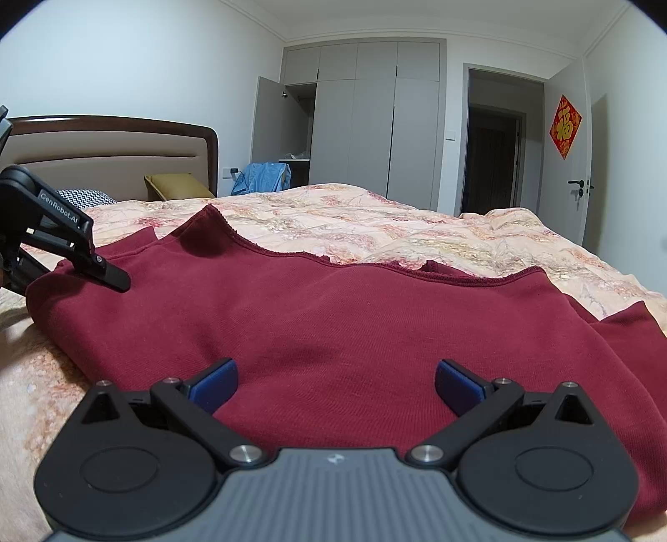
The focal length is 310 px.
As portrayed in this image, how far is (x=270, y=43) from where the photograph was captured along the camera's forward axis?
8.536 feet

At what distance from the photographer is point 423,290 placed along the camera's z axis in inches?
10.19

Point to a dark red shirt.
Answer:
(334,325)

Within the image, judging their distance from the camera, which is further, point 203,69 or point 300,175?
point 300,175

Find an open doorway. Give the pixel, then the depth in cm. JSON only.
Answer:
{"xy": [492, 159], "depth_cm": 380.3}

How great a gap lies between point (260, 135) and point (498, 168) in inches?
129.09

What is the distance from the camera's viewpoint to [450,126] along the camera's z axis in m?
2.53

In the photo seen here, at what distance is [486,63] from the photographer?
2172 mm

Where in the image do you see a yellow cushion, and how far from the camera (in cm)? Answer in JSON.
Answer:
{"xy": [175, 186], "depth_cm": 169.3}

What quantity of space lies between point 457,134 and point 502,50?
44.45 inches

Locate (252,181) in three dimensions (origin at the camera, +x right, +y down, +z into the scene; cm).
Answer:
(-79.2, -101.5, 275.7)

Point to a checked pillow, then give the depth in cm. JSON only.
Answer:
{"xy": [84, 196], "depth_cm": 99.5}

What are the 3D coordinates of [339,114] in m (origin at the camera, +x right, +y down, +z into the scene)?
(0.040, -1.797, 2.850)

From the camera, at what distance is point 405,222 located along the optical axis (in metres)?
0.94

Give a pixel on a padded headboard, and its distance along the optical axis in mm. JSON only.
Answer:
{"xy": [113, 163], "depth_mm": 1361}

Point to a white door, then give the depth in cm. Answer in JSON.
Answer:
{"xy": [580, 167], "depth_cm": 162.4}

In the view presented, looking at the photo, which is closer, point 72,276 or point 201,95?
point 72,276

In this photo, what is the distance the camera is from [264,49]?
8.404 feet

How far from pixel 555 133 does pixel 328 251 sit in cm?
279.2

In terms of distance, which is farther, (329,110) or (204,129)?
(329,110)

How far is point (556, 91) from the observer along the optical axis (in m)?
1.80

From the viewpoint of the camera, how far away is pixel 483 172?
3899mm

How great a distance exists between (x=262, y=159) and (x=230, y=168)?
496mm
